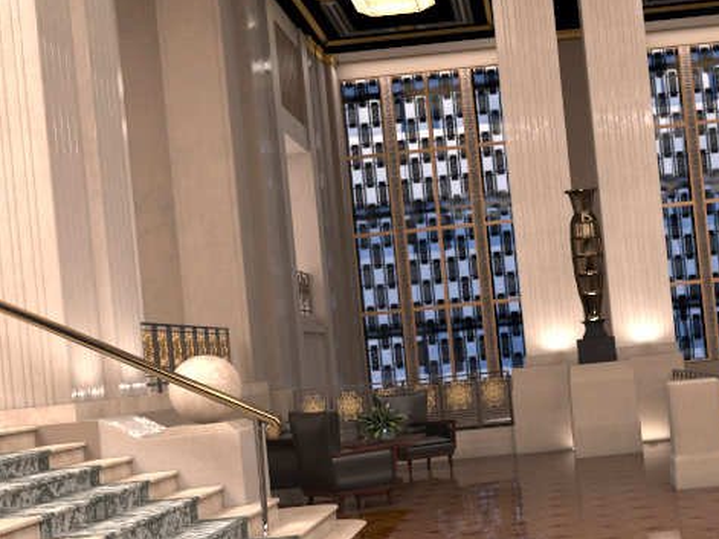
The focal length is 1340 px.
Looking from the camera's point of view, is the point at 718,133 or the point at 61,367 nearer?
the point at 61,367

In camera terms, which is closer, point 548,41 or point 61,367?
point 61,367

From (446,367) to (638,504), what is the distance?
13.6 m

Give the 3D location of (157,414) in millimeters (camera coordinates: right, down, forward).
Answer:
(-1610, 1175, 11049)

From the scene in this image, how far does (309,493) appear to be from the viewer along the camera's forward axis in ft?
36.3

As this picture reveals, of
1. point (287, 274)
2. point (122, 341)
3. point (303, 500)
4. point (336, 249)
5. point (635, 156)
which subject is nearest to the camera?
point (122, 341)

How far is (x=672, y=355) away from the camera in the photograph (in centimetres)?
1483

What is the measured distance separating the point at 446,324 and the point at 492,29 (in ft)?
16.3

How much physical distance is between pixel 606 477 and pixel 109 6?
566cm

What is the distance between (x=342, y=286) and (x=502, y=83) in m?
7.33

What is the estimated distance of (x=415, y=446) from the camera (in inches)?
550

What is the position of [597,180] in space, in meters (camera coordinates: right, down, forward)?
(2.77, -1.03, 15.53)

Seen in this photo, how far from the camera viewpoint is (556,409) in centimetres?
1496

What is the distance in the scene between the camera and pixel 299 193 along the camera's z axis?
20.7 metres

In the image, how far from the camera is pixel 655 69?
74.1 ft

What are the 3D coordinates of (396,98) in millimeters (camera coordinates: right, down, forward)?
(643, -2908, 23168)

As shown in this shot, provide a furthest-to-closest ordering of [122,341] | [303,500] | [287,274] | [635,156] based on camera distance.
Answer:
[287,274] > [635,156] > [303,500] > [122,341]

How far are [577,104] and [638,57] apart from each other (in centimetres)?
676

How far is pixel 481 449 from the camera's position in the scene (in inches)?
598

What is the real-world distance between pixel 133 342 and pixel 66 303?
1.45 meters

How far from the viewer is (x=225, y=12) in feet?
51.2

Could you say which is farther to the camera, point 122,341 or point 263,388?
point 263,388

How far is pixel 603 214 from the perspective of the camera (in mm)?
15294
